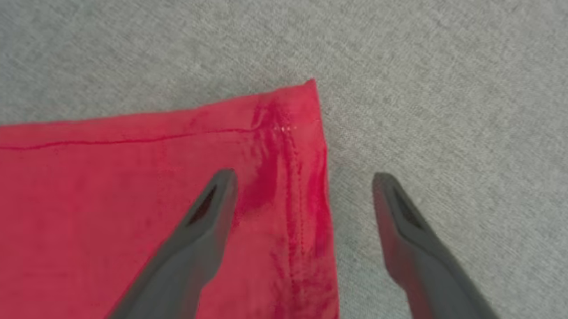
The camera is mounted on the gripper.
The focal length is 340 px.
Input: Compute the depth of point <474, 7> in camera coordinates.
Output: 0.15 m
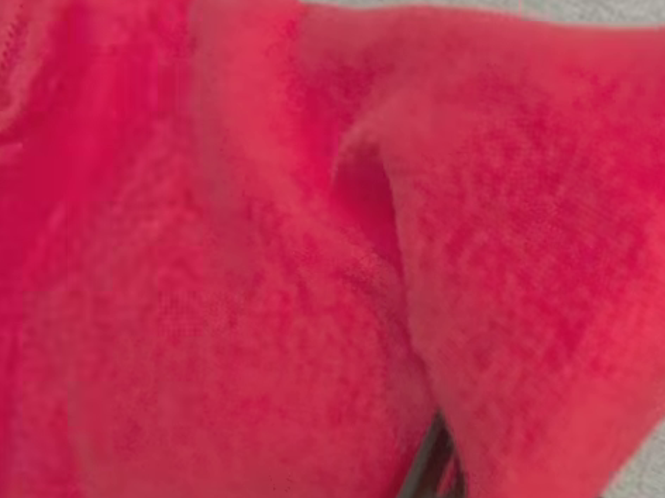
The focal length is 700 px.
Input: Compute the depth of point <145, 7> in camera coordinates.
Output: 0.20 m
